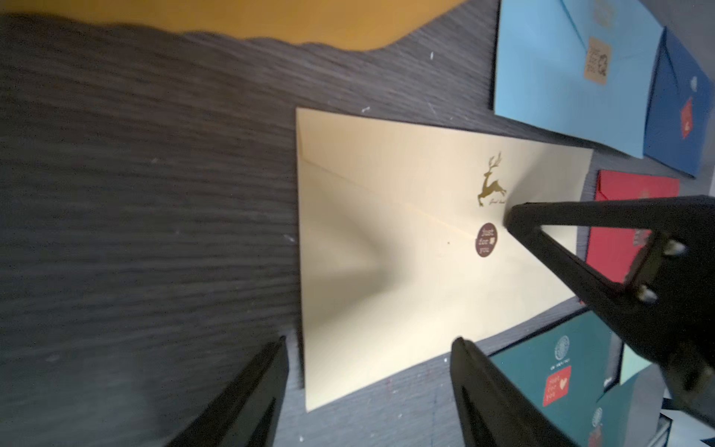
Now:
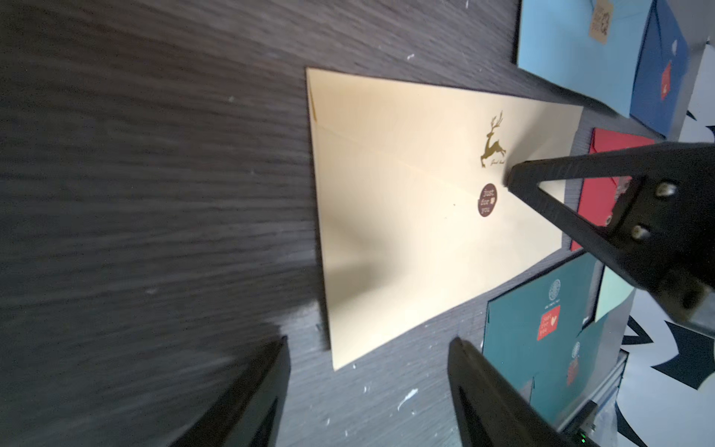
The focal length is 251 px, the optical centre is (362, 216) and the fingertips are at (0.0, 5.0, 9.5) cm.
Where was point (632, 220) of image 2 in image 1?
[642, 278]
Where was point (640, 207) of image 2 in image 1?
[650, 264]
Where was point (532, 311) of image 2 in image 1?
[536, 372]
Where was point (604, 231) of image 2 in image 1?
[612, 286]
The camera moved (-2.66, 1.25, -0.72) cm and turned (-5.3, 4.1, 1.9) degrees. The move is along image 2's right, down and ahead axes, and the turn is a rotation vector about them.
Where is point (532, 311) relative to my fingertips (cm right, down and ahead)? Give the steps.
Same point in image 1: (536, 372)
Lens distortion: small
Corrected for the turn = (536, 372) rotated by (5.3, -4.1, -1.9) degrees = (507, 331)
Shift in x = 507 − 532 = -25 px
Pixels from centre = 507 − 362 = 145 px
Depth = (focal length × move right − pixels from centre × move ahead) ÷ shift = (251 × (-2.66) − 145 × (-0.72)) ÷ (-25) = (-667.66 − (-104.4)) ÷ (-25) = -563.26 ÷ (-25) = 22.5 cm
Right of the camera ≈ 15.3 cm
Down from the camera ≈ 8.1 cm
From the fingertips = (right, down, depth) − fingertips = (15.3, 8.1, 22.5) − (0.0, 5.0, 9.5) = (15.3, 3.1, 13.0) cm
Is that point where the fingertips would close? no
